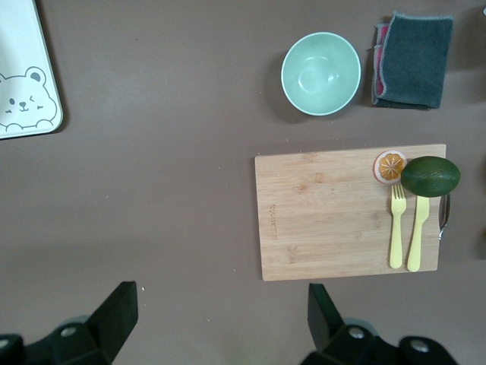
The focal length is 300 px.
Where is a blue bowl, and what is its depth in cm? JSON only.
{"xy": [321, 68], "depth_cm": 47.2}
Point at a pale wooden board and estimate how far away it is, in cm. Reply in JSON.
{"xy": [324, 214], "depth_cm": 52.5}
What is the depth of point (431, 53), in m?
0.46
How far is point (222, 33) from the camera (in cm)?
47.9
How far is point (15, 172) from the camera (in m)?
0.54
